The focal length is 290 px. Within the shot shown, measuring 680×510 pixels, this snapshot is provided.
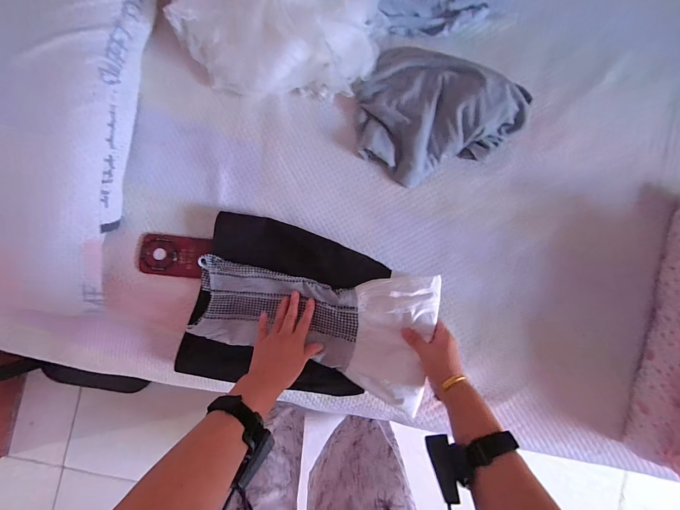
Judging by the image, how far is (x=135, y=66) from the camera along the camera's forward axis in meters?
0.566

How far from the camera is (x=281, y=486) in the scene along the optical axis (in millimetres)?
534

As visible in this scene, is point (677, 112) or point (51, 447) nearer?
point (677, 112)

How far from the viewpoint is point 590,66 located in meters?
0.631

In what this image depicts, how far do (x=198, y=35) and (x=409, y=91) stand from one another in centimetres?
40.8

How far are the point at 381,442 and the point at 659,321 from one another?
2.210 feet

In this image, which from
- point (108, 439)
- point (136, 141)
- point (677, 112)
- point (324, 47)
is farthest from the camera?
point (108, 439)

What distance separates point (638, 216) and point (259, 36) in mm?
876

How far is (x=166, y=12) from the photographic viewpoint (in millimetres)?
508

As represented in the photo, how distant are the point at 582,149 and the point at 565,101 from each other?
0.115 meters

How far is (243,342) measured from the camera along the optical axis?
0.557m

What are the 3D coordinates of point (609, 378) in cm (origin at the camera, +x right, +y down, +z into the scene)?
(59.0, 27.1, 64.0)

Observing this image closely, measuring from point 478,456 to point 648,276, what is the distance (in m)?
0.604

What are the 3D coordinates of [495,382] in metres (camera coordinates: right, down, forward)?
(0.328, 0.270, 0.615)

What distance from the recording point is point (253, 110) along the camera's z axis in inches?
24.09

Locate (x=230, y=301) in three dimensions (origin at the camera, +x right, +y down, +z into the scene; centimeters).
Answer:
(-21.6, 9.2, 57.5)

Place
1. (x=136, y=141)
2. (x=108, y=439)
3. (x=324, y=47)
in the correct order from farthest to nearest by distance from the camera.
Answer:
(x=108, y=439) > (x=136, y=141) > (x=324, y=47)

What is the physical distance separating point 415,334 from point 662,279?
0.568 m

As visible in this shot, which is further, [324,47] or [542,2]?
[542,2]

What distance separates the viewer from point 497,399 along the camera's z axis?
615mm

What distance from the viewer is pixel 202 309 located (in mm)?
576

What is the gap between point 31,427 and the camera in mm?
1107

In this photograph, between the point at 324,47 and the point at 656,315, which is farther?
the point at 656,315
